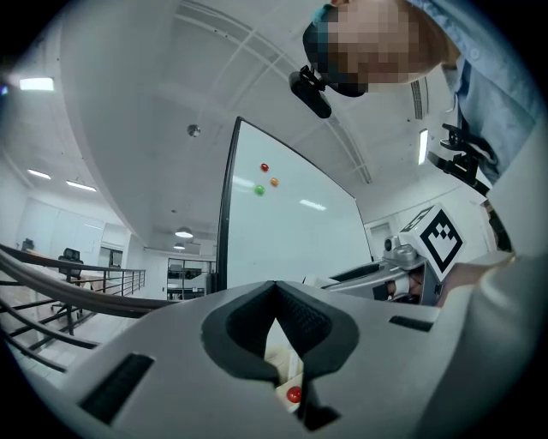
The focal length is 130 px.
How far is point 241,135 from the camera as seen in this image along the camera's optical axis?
0.408 m

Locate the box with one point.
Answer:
(282, 359)

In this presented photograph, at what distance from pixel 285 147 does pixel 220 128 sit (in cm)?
212.5

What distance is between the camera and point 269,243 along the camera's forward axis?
330 mm

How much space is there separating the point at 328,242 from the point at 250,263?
15.08 inches

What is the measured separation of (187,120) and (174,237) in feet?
13.273

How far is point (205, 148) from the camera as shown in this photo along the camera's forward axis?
2216 mm

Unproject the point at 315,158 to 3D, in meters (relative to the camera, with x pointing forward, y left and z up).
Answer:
(2.844, -0.985, 1.472)

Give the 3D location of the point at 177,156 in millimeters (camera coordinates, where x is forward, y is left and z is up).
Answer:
(2181, 2028, 1327)

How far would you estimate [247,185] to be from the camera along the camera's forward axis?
35.0cm

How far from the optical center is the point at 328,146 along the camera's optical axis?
8.248ft

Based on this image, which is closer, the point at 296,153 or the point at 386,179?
the point at 296,153

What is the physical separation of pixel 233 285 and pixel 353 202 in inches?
46.52

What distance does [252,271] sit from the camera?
0.274 meters

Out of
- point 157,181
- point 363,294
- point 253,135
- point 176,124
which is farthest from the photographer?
point 157,181

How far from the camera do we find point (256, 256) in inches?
11.55

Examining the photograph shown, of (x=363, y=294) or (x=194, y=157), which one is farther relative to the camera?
(x=194, y=157)

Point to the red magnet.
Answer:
[293, 395]

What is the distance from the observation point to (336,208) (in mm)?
718
